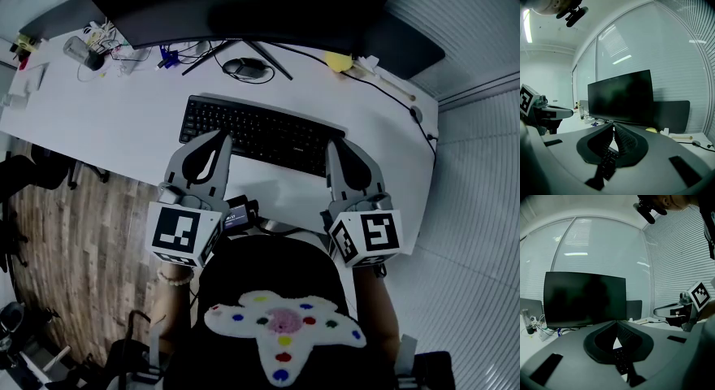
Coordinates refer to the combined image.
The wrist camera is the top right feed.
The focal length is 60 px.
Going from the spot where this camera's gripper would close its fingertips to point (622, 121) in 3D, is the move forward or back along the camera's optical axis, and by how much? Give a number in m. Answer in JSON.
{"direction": "forward", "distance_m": 0.324}

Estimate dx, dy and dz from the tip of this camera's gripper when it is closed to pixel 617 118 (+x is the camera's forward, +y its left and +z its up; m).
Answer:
(0.343, -0.015, -0.118)

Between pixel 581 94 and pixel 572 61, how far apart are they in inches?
87.28

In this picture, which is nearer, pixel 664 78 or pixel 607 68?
pixel 664 78

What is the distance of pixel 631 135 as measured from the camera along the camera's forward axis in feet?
0.229

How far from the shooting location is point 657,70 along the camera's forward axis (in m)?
0.393

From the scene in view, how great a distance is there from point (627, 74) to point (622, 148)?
0.419 m

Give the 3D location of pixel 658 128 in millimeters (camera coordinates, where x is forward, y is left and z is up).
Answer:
(379, -327, -245)

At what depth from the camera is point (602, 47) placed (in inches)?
30.39

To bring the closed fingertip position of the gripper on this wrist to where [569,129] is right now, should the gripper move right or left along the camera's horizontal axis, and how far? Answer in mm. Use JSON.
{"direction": "left", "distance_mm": 503}

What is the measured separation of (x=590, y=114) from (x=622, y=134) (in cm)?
61.8

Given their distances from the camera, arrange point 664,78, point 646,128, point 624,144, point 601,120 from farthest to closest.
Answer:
point 601,120
point 646,128
point 664,78
point 624,144

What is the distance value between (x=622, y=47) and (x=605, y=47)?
1.191ft

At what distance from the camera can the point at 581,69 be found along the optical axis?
1.392 metres

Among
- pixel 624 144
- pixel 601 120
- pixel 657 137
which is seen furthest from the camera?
pixel 601 120

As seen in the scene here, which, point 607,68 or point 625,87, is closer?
point 625,87

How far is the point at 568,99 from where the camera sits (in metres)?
2.170

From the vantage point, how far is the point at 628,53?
52.8cm

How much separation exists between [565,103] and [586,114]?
2.149 metres

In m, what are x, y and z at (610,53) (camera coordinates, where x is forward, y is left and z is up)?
(0.681, 0.093, 0.616)

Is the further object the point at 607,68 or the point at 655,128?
the point at 607,68

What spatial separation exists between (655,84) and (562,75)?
335.0 cm

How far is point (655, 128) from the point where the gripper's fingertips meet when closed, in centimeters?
42.4

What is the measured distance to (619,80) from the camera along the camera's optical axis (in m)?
0.435

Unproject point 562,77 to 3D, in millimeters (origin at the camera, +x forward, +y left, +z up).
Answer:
(1944, 2528, 915)

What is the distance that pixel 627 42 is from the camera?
51.0cm

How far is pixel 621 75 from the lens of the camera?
426mm
